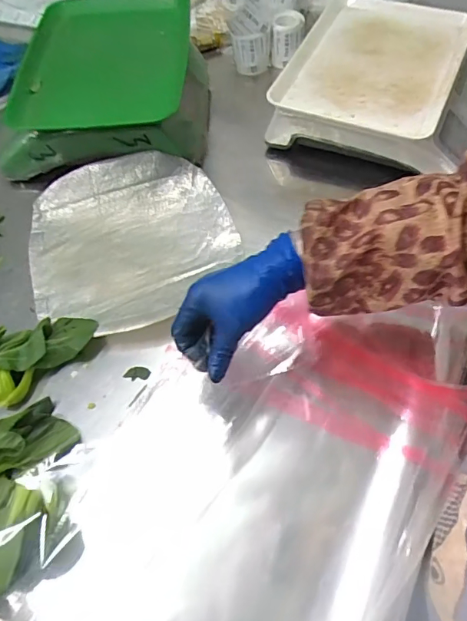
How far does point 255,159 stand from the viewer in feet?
2.189

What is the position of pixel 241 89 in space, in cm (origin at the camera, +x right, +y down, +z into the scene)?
(1.3, -35.9, 74.4)

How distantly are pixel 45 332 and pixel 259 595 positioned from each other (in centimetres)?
33.9

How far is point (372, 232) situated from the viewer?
347mm

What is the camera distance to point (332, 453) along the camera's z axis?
0.437 meters

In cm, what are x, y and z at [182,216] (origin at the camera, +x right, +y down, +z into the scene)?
(-6.7, -12.3, 60.0)

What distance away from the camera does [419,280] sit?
0.351 meters

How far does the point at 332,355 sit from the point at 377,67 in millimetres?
397

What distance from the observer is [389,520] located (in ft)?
1.278

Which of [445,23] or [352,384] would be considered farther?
[445,23]

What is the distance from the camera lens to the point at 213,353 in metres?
0.401

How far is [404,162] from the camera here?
1.950ft

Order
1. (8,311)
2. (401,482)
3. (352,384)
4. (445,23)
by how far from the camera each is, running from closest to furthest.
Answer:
(401,482)
(352,384)
(8,311)
(445,23)

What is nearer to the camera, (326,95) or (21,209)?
(326,95)

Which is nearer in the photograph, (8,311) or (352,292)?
(352,292)

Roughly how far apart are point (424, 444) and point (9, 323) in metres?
0.474

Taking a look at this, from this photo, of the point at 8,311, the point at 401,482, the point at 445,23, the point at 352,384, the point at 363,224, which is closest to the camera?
the point at 363,224

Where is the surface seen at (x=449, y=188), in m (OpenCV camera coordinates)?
(0.166, -0.094, 0.346)

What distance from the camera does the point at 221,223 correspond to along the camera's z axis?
59.0 centimetres

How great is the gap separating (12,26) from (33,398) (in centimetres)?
74.5

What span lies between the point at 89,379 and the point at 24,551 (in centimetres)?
17.3

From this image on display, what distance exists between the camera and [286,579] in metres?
0.385

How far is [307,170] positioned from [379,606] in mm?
529
